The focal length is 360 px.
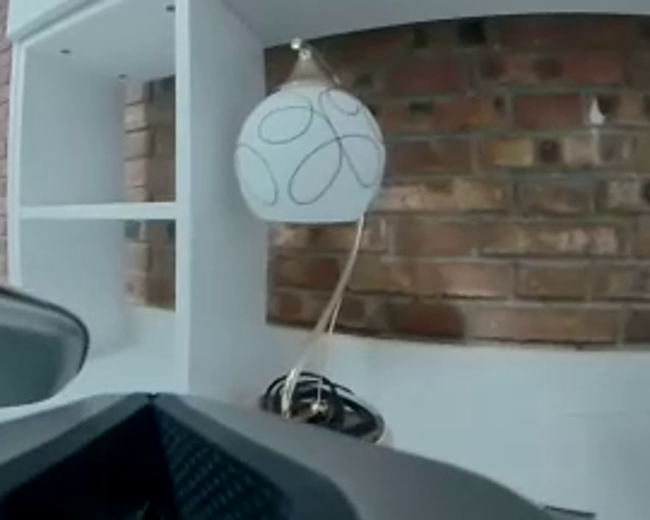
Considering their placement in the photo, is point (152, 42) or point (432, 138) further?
point (432, 138)

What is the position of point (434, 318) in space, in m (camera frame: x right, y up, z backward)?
(0.164, -0.087, -0.583)

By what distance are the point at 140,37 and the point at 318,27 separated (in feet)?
0.815

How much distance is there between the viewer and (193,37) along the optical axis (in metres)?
0.290

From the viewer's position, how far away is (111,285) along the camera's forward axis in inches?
21.37

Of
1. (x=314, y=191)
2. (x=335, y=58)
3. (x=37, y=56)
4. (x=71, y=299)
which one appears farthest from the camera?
(x=335, y=58)

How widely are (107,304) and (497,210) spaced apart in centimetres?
62.1

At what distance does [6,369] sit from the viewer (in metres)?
0.064

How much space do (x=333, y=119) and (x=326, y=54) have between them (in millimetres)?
355

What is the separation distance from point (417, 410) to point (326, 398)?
0.154 m

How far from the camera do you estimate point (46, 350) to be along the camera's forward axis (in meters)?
0.075

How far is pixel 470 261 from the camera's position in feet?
1.857

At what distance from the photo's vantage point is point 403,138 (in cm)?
55.9

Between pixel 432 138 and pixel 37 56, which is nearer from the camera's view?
pixel 37 56

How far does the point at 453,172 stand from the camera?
0.554 m

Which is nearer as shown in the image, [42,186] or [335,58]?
[42,186]

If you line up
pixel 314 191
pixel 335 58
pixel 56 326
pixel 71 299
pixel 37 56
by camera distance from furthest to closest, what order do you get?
pixel 335 58, pixel 71 299, pixel 37 56, pixel 314 191, pixel 56 326

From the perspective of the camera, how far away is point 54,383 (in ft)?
0.260

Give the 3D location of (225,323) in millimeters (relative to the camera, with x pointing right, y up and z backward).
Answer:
(-105, -72, -392)

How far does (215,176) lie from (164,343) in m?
0.368

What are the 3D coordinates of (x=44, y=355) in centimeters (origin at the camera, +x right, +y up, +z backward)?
(-6.9, -2.8, -7.4)

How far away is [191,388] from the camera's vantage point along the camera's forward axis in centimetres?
32.7

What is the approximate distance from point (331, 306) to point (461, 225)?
0.265m
